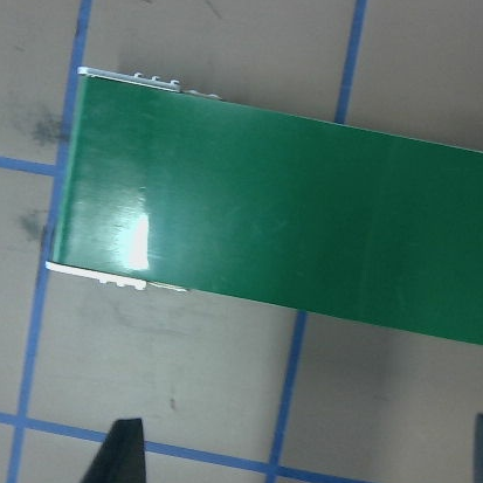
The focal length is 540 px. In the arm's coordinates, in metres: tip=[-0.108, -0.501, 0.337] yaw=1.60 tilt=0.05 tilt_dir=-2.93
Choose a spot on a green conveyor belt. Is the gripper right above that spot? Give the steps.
Green conveyor belt: pixel (195, 192)
Spot straight below the gripper: (282, 288)
Error right in the image: about -0.067 m
Error up in the image: about 0.077 m
Image right, in the arm's axes = (cos(yaw), sin(yaw)) = (cos(1.60), sin(1.60)) = (-0.029, 1.000)
Image up, in the arm's axes = (-sin(yaw), cos(yaw)) = (-1.000, -0.029)
Move = error right * image right + error up * image up = -0.067 * (-0.029, 1.000) + 0.077 * (-1.000, -0.029) = (-0.075, -0.069) m
Goal = tip + move = (-0.108, -0.501) + (-0.075, -0.069) = (-0.183, -0.570) m
Length of the move = sqrt((-0.075)^2 + (-0.069)^2) = 0.102 m
Lined up (within 0.02 m)? 0.102 >= 0.02, so no
